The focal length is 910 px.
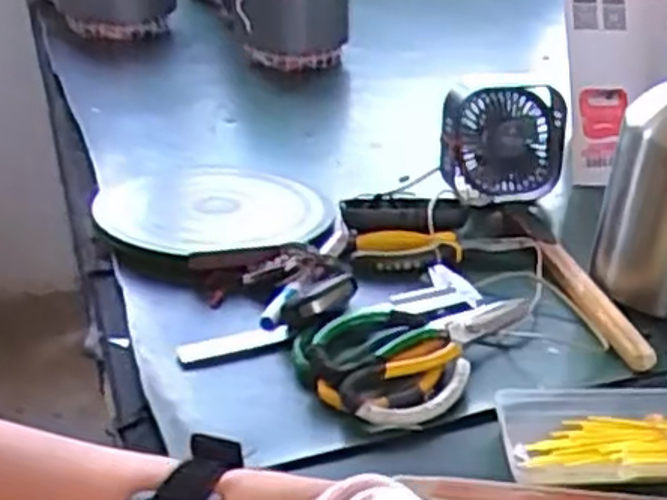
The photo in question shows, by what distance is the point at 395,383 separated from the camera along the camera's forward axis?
0.62 metres

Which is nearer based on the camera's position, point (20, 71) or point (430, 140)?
point (430, 140)

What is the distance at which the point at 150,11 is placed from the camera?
4.275 ft

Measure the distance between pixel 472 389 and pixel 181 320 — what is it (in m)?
0.22

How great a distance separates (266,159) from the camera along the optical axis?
1.03 m

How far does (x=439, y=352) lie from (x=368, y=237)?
168mm

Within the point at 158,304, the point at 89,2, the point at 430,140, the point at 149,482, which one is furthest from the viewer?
the point at 89,2

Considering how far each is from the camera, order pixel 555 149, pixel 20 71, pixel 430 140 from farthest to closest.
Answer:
pixel 20 71 > pixel 430 140 > pixel 555 149

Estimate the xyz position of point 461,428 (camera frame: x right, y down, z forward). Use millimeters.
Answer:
(85, 118, 595)

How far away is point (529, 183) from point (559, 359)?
0.834ft

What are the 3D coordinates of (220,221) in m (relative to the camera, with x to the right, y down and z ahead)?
(-0.096, -0.025, 0.845)

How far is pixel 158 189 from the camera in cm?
92.9

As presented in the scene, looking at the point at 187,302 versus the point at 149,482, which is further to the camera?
the point at 187,302

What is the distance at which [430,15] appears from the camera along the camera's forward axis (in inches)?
60.88

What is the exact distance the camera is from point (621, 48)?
36.56 inches

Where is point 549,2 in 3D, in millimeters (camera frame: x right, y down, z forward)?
(388, -449, 1609)

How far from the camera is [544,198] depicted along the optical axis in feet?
2.91

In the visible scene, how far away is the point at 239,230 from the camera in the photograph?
2.764 feet

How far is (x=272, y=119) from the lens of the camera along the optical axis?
1.10 m

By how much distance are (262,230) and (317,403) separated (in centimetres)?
25.3

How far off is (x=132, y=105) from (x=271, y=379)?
609 millimetres

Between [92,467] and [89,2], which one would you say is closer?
[92,467]

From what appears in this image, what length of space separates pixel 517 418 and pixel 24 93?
131.6cm
